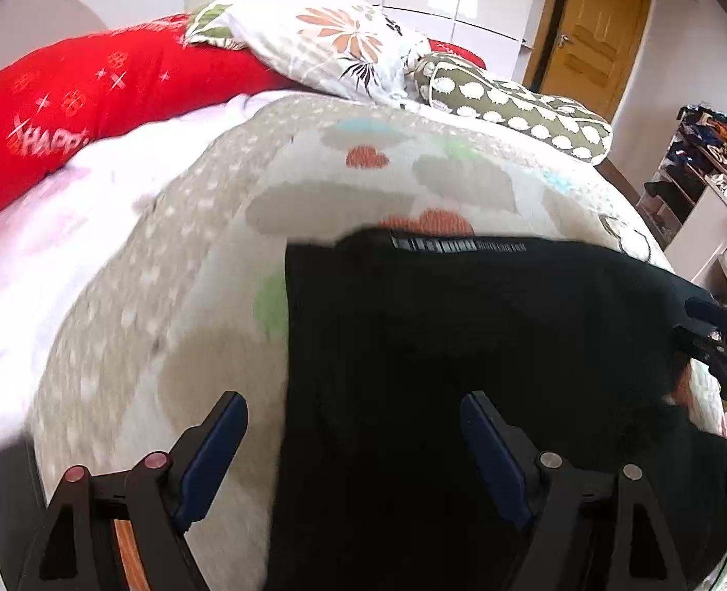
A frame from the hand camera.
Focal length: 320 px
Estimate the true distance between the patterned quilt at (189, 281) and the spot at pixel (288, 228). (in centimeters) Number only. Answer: 9.0
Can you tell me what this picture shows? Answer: It shows a black piece of fabric or clothing lying on a bed with a patterned cover, with dark gripper fingers in the foreground.
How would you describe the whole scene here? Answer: This is a bedroom seen from just above a bed, where dark fabric is spread over a patterned cover and several pillows sit at the far side. Dark gripper fingers reach in from the bottom edge, and another dark mechanical part shows at the right. A wooden door and a shelf crowded with items are in the background.
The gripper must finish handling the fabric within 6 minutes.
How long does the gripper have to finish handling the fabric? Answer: It has 6 minutes.
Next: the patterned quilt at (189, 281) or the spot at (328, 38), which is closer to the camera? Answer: patterned quilt
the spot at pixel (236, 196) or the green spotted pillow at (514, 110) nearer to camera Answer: spot at pixel (236, 196)
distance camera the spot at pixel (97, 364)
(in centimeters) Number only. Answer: 15.4
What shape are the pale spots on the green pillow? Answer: The pale spots are roundish.
